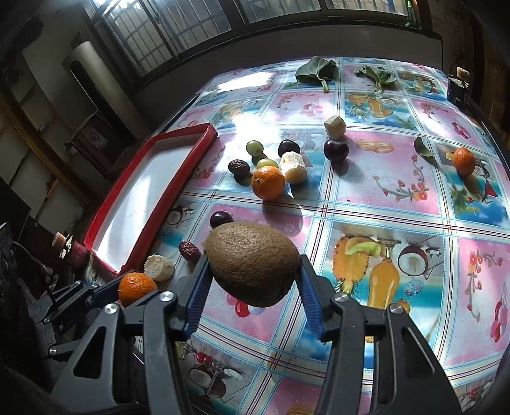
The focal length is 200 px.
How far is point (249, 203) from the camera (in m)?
0.229
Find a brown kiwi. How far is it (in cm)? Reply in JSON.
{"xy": [254, 261], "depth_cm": 9.6}
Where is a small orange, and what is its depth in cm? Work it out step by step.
Location: (268, 180)
Edge pixels: (251, 183), (285, 183)
Apparent size = 285 - 251 = 34 px
True size ~ 3.5 cm
Depth = focal length * true size / apparent size = 200 * 3.5 / 34 = 20.6 cm
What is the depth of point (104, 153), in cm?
130.8
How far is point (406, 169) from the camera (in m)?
0.177
